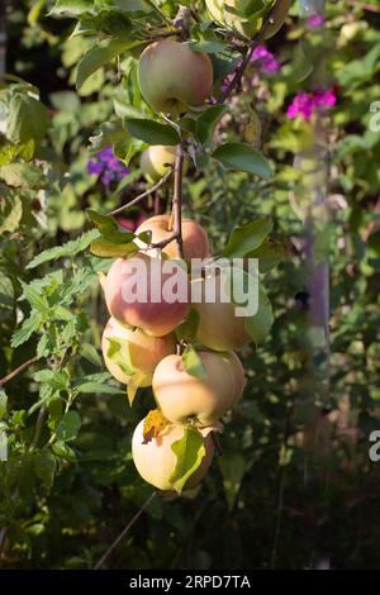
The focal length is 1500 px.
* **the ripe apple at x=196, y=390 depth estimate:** 1.12 metres
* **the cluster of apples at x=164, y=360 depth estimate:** 1.14 metres
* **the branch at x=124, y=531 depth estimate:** 1.47 metres
